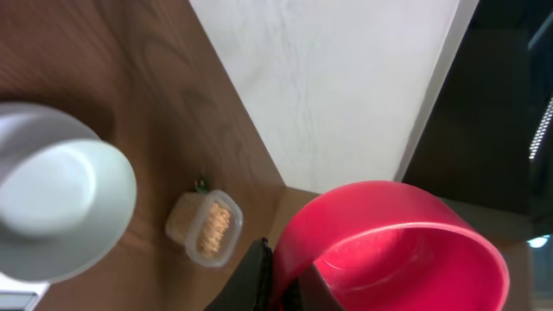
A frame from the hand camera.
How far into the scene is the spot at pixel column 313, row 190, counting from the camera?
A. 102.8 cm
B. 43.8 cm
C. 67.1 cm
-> A.
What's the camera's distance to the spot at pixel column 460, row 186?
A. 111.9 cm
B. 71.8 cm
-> B.
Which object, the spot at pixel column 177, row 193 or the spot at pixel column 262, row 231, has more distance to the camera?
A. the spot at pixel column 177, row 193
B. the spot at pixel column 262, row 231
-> B.
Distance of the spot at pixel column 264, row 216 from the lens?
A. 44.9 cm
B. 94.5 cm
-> B.
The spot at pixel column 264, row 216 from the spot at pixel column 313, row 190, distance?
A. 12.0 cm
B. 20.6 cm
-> B.
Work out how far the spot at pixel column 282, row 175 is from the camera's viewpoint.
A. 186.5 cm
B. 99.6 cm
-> B.
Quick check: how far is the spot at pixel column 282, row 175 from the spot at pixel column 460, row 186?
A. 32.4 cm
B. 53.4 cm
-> B.
